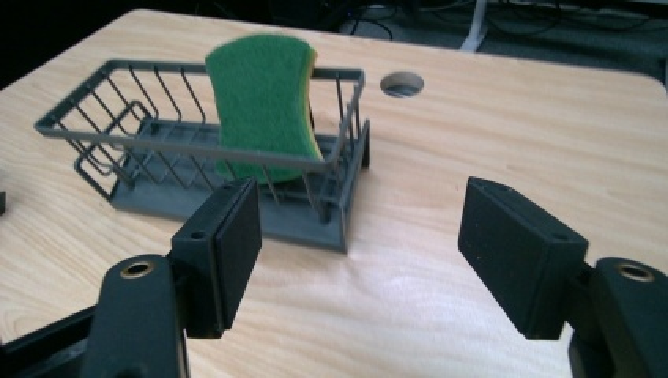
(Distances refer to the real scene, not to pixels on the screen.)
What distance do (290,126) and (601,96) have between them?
0.326 m

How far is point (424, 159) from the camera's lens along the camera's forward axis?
320 mm

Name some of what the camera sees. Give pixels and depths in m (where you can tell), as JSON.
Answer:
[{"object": "dark grey wire basket", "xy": [118, 134]}, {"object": "green sponge", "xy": [263, 107], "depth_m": 0.230}]

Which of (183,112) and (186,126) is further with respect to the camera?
(183,112)

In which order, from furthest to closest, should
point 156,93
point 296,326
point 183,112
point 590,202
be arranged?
point 156,93 → point 183,112 → point 590,202 → point 296,326

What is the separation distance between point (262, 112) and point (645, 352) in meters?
0.218

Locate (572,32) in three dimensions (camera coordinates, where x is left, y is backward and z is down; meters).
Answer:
(-1.104, -1.568, -0.723)

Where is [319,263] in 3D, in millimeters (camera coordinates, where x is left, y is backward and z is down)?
(11, -266, 58)

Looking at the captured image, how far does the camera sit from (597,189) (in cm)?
27.8

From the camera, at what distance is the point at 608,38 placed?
1510mm

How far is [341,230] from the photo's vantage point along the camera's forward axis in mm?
249

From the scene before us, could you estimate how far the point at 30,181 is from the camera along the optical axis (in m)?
0.366

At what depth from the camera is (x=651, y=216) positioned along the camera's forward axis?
258 mm

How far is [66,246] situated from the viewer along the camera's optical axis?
0.306 m

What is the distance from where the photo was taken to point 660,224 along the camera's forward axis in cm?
25.3

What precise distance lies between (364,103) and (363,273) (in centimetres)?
20.2

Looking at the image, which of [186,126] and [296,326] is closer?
[296,326]

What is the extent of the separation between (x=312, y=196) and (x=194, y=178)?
13.2cm
